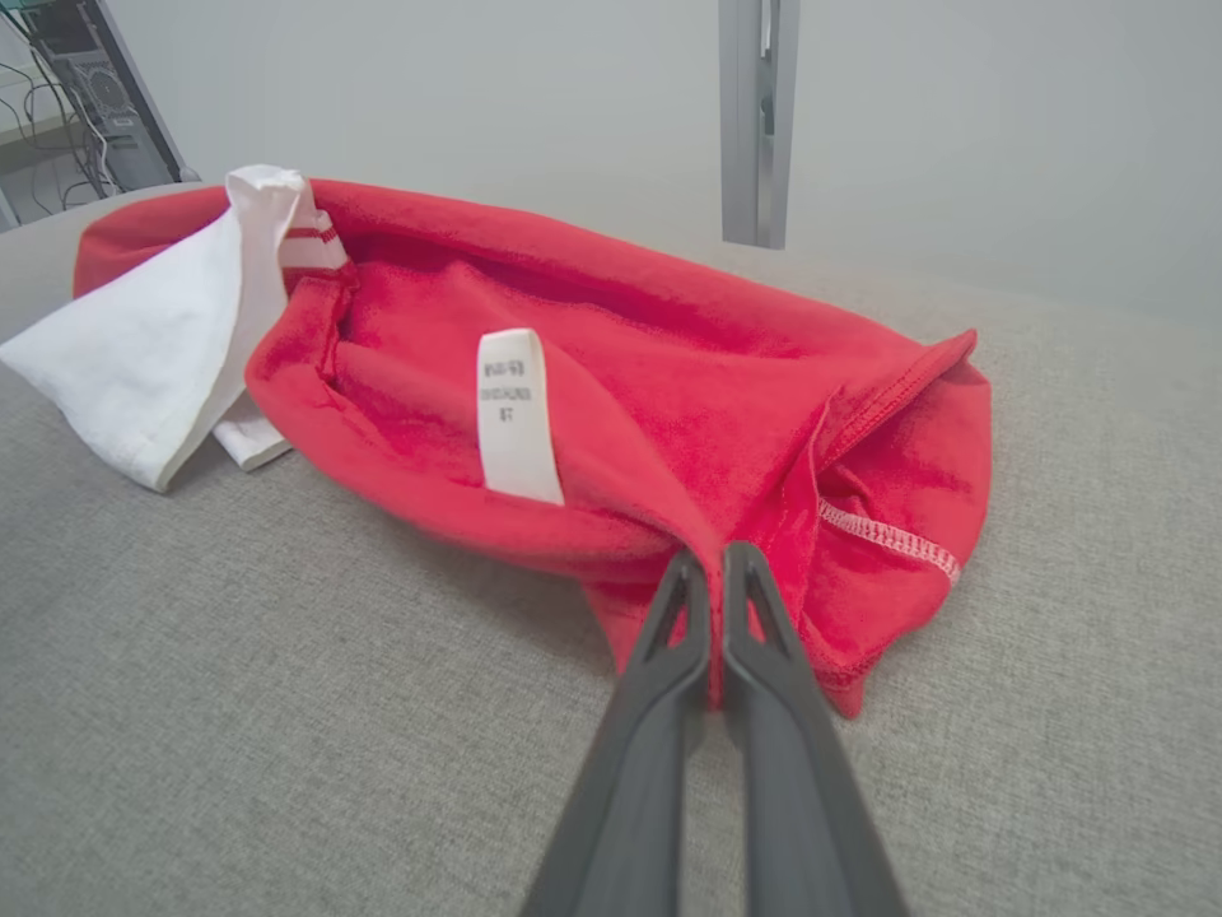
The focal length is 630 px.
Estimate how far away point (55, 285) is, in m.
0.363
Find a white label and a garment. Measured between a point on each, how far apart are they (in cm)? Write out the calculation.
White label: at (512, 386), depth ≈ 12.2 cm
Garment: at (766, 424), depth ≈ 17.2 cm
Offset across the image ≈ 5.5 cm
Depth offset = 17.2 − 12.2 = 5.0 cm
Distance = √(offset across the image² + depth offset²) = √(5.5² + 5.0²) = 7.4 cm
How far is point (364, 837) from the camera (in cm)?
14.1
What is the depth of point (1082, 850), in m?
0.134
